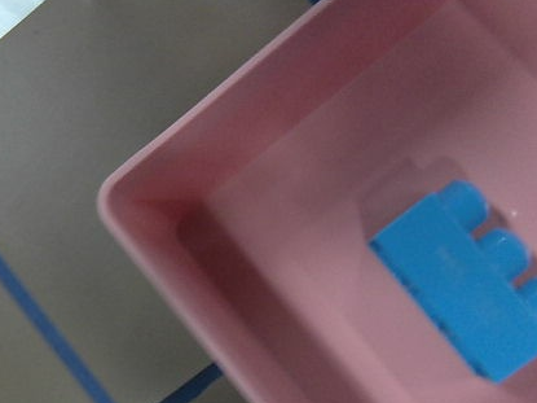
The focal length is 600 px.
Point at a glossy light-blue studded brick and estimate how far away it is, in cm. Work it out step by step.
Location: (457, 275)
Edge pixels: (430, 318), (520, 242)
Size in the image = √((520 - 430)² + (318 - 242)²) = 118 px
Real size ≈ 5.8 cm
Depth = focal length · real size / size in the image = 600 · 5.8 / 118 = 29.5 cm
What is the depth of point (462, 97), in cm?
32.8
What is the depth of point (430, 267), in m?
0.296
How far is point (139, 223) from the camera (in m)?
0.280
